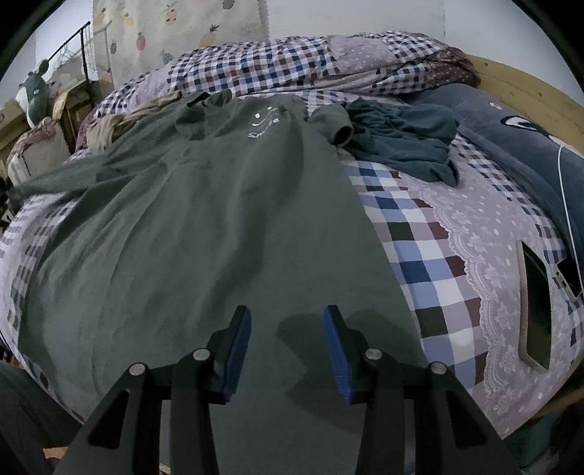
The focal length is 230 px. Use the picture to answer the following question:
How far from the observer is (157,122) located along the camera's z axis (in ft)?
1.10

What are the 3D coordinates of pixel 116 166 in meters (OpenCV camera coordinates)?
(-0.318, -0.161, 0.303)

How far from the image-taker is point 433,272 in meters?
0.16

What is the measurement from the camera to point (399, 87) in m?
0.62

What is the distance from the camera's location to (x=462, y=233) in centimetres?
18.8

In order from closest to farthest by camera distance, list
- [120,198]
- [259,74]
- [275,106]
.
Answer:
[120,198], [275,106], [259,74]

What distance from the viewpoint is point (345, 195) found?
207mm

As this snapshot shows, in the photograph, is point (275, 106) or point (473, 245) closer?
point (473, 245)

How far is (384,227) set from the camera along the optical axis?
0.666ft

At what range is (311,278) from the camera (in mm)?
156

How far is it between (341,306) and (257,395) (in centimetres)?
7.6

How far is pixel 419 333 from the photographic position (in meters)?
0.13

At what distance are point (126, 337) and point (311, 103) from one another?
67.7cm

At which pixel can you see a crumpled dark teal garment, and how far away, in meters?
(405, 139), 0.311 meters

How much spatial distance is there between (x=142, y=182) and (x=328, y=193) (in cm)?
23.7

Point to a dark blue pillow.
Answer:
(511, 145)

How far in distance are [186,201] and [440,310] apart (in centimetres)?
25.4

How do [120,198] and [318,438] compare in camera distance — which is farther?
[120,198]

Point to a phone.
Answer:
[534, 311]

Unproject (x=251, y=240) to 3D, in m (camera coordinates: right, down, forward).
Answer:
(-0.030, -0.010, 0.180)

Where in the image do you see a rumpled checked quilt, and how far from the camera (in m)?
[292, 69], 0.605 m
